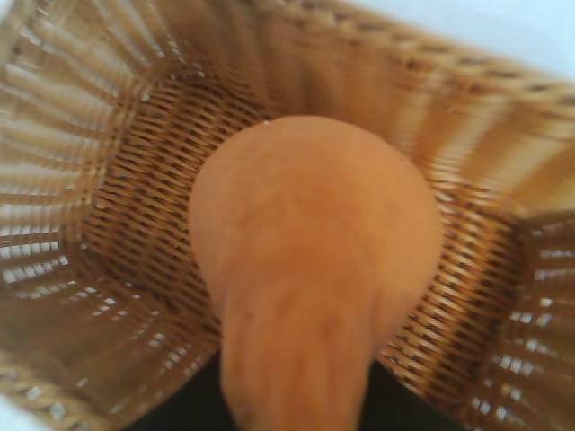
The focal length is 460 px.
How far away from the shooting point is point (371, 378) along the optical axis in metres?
0.080

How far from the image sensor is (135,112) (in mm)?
265

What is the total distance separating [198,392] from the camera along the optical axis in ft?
0.242

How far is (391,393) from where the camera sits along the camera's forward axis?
7.5 centimetres

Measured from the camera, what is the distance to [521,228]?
0.755 ft

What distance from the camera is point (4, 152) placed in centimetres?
23.3
